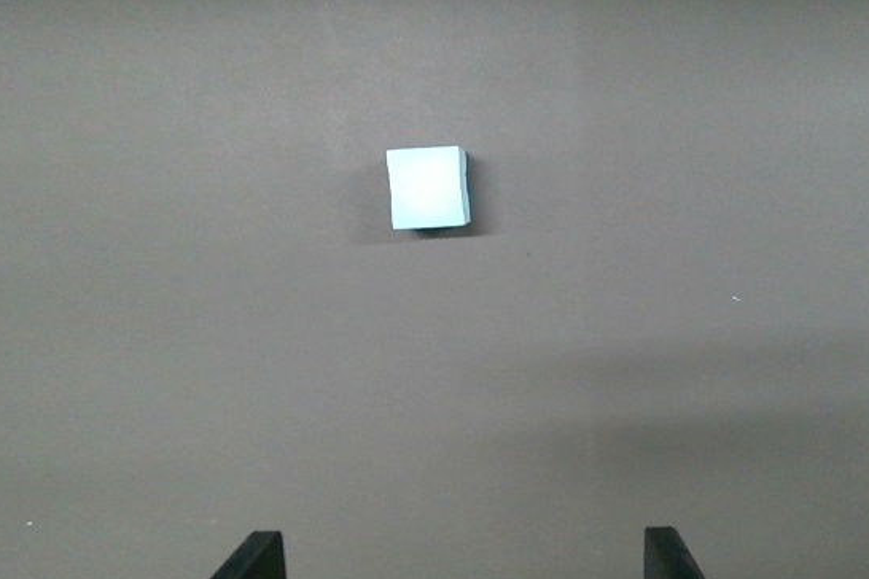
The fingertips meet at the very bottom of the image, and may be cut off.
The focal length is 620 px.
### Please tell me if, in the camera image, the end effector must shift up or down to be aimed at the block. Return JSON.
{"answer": "up"}

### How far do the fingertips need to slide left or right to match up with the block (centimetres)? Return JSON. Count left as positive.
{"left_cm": 5}

